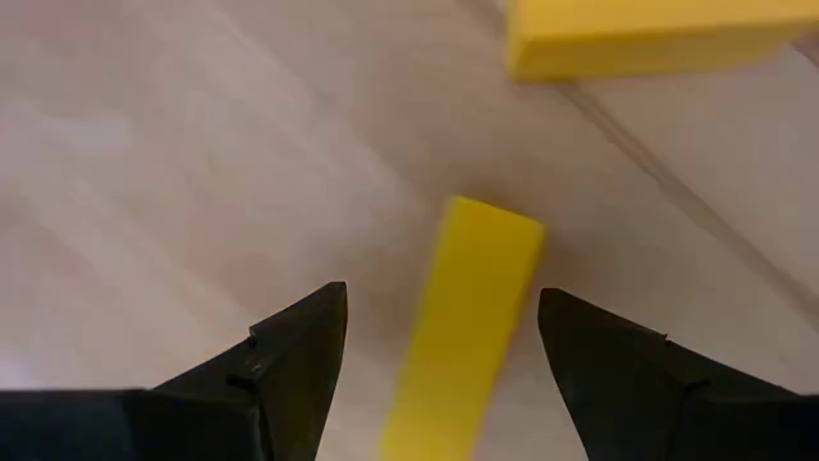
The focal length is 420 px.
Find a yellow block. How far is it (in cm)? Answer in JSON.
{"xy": [467, 322], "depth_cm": 10.8}
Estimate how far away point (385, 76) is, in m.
0.117
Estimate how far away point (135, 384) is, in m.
0.137
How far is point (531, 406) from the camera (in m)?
0.120
